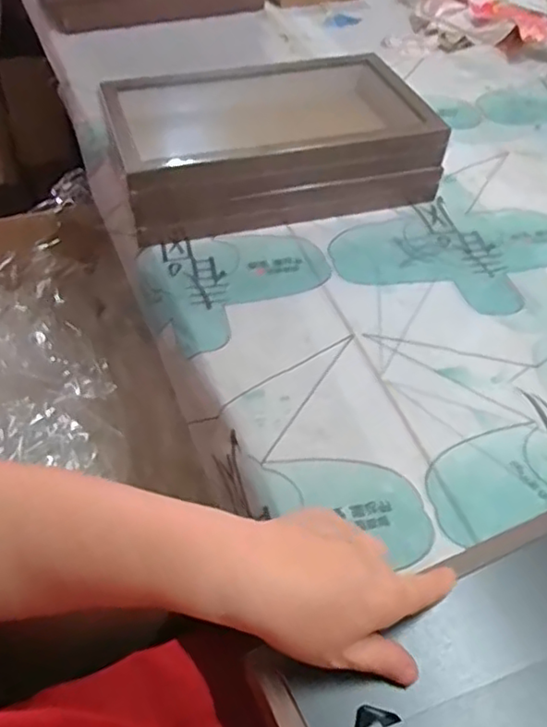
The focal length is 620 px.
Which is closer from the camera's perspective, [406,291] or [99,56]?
[406,291]

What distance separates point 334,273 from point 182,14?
0.73 m

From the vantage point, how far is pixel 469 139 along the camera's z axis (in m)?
0.86

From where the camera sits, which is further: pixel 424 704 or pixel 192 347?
pixel 192 347

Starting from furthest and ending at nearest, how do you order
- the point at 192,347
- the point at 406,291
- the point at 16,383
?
the point at 16,383, the point at 406,291, the point at 192,347

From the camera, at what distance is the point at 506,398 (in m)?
0.55

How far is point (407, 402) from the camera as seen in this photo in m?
0.54

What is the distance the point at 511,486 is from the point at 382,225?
0.34 m

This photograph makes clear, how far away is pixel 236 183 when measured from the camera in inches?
24.98

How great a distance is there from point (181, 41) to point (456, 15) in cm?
47.3

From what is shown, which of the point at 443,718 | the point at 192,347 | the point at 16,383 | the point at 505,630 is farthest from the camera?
the point at 16,383

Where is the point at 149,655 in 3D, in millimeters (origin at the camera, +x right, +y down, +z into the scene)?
(-114, 268, 558)

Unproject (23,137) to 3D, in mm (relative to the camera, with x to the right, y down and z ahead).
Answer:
(-538, -487, 1330)

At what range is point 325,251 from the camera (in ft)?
2.22

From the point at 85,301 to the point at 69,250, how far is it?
0.257 ft

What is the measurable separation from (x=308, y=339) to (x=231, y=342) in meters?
0.07

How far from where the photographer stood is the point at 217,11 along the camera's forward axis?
1.13 m

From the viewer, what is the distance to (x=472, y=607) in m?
0.37

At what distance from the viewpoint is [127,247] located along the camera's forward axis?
2.261 ft

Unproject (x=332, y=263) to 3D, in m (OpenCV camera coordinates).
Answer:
(0.061, -0.104, 0.655)

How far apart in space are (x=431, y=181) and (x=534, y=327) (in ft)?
0.71

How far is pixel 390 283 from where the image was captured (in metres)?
0.64
